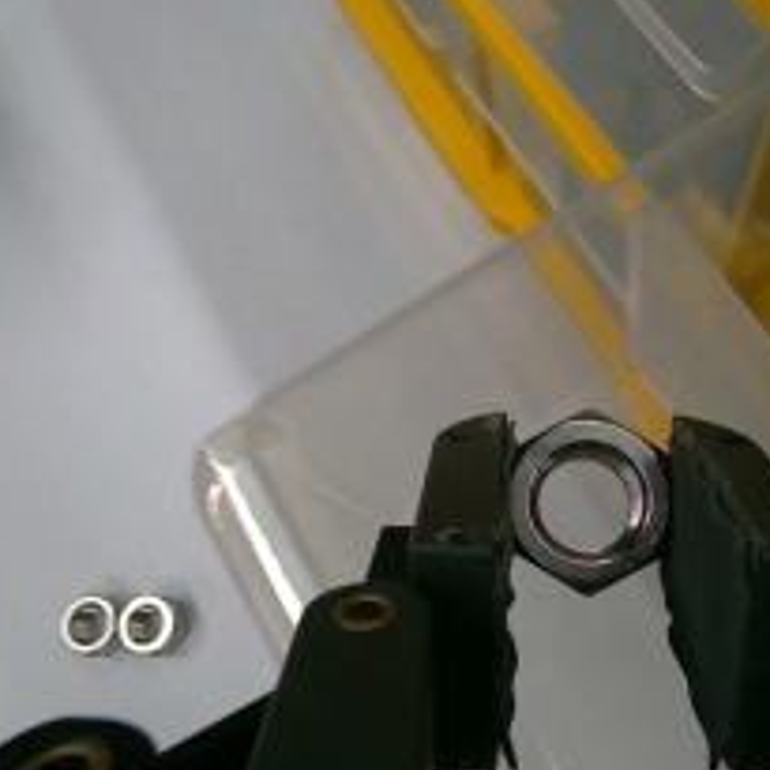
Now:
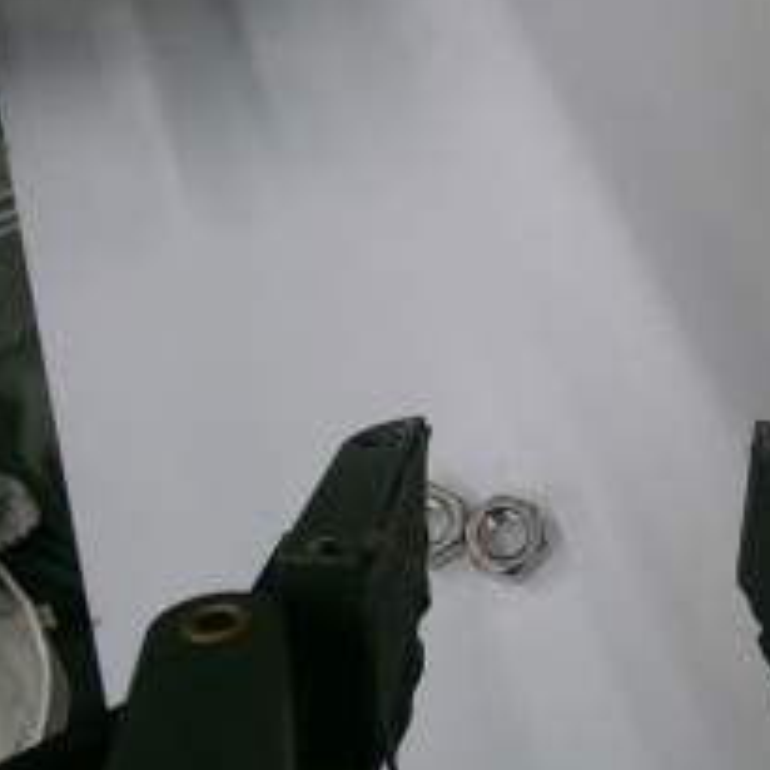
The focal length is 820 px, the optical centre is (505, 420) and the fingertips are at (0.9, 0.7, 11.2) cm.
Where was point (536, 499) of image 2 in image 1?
[176, 588]
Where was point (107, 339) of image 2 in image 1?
out of view
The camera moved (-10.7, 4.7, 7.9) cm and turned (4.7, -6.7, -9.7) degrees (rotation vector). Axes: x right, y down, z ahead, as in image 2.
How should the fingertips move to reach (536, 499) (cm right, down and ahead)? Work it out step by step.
In image 1: (176, 588)
Lens distortion: small
Without the rotation = (176, 588) rotated by (-4.7, 6.7, 9.7) degrees = (250, 602)
Parallax in x = 250 - 536 = -286 px
Pixels from centre = 250 - 505 = -255 px
Depth = (focal length · move right - pixels from centre · move ahead) / parallax = (820 · (-10.7) - (-255) · 7.9) / (-286) = (-8774 - (-2014.5)) / (-286) = -6759.5 / (-286) = 23.6 cm
Right of the camera = (x - centre x) · depth / focal length = (536 - 505) · 23.6 / 820 = 0.9 cm
Down from the camera = (y - centre y) · depth / focal length = (499 - 420) · 23.6 / 820 = 2.3 cm
Offset = (right, down, depth) - fingertips = (0.9, 2.3, 23.6) - (0.9, 0.7, 11.2) = (0.0, 1.6, 12.4) cm
Would closing now pinch that exact spot? no
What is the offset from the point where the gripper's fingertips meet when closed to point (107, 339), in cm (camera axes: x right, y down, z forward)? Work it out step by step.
In image 1: out of view, so can't triangulate
Depth ≈ 28.4 cm
Right of the camera = (x - centre x) · depth / focal length = (107 - 505) · 28.4 / 820 = -13.8 cm
Down from the camera = (y - centre y) · depth / focal length = (339 - 420) · 28.4 / 820 = -2.8 cm
Offset = (right, down, depth) - fingertips = (-13.8, -2.8, 28.4) - (0.9, 0.7, 11.2) = (-14.7, -3.5, 17.2) cm
Would closing now pinch that exact spot? no
